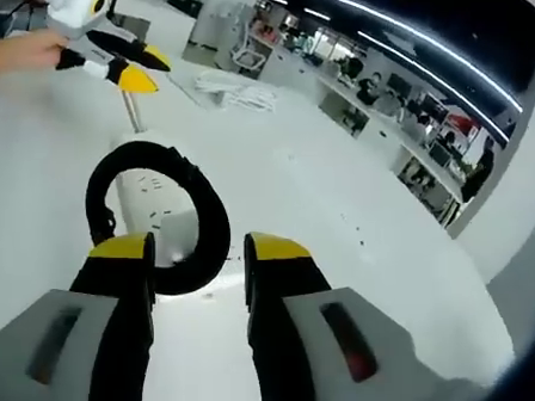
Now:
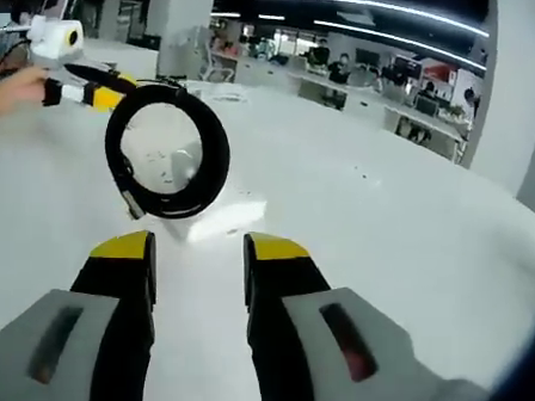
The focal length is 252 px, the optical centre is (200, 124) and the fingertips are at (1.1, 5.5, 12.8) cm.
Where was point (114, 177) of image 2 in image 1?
[90, 232]
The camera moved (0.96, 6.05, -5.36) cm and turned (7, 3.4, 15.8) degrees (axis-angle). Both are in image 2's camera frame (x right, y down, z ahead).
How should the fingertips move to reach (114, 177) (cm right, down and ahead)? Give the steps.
In image 1: (90, 232)
Lens distortion: too large to triangulate
Depth ≈ 18.3 cm
Right of the camera ≈ -6.7 cm
Down from the camera ≈ 4.1 cm
Offset = (right, down, depth) − fingertips = (-6.7, 4.1, 18.3) − (1.1, 5.5, 12.8) = (-7.8, -1.4, 5.5) cm
If I closed now, would that point be between the fingertips? no
